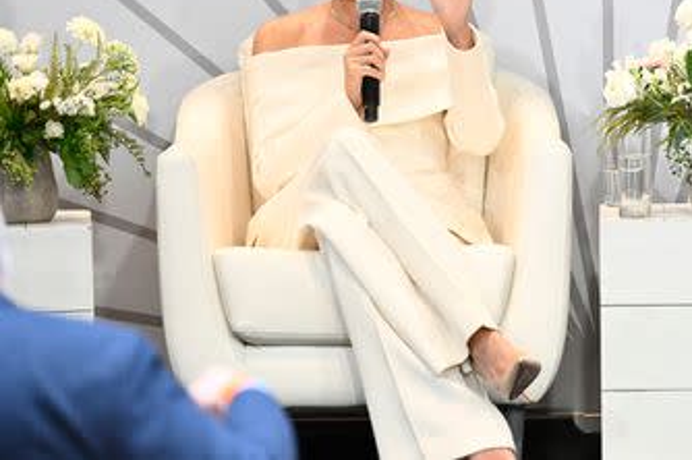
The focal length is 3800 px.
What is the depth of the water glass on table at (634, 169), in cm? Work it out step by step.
Endpoints: (634, 133), (634, 217)
True size ≈ 21.9 cm
Size in the image = 217 - 133 = 84 px
Depth = focal length * true size / size in the image = 3800 * 21.9 / 84 = 990.7 cm
